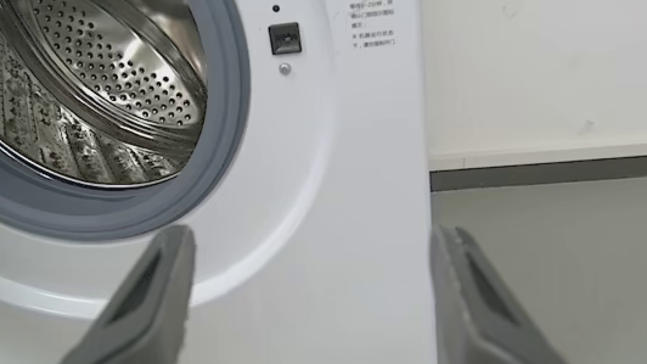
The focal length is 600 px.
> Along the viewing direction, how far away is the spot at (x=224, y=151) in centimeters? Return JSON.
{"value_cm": 49.6}
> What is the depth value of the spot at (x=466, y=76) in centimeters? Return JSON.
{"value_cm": 104.0}
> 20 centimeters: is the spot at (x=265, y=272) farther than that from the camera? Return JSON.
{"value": true}
